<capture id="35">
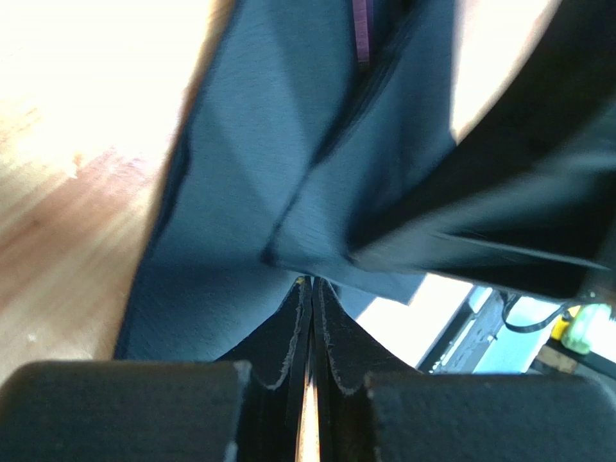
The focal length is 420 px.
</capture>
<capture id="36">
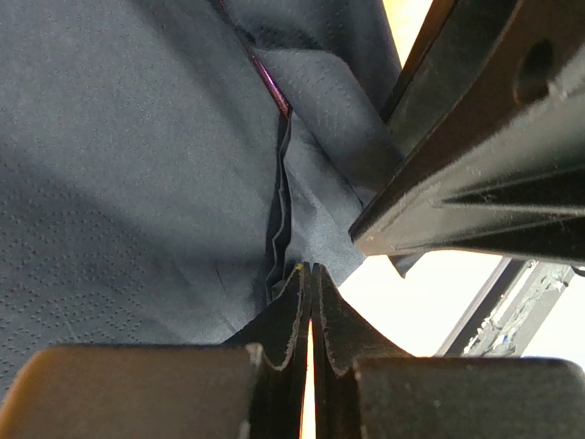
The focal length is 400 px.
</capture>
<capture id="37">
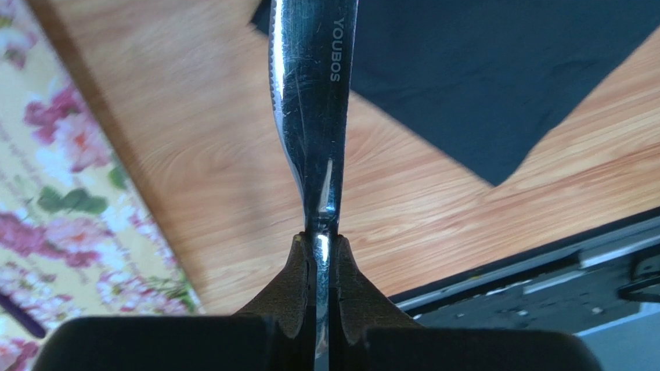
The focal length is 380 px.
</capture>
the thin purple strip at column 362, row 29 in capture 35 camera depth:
12.7 cm.
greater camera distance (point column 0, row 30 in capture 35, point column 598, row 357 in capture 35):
Point column 598, row 357 in capture 35.
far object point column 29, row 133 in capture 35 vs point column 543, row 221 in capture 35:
Point column 543, row 221 in capture 35.
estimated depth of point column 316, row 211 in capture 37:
13.2 cm.
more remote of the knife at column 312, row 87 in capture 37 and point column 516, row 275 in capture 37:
Point column 516, row 275 in capture 37.
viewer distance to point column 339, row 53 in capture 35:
12.8 cm.
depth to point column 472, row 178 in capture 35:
12.0 cm.
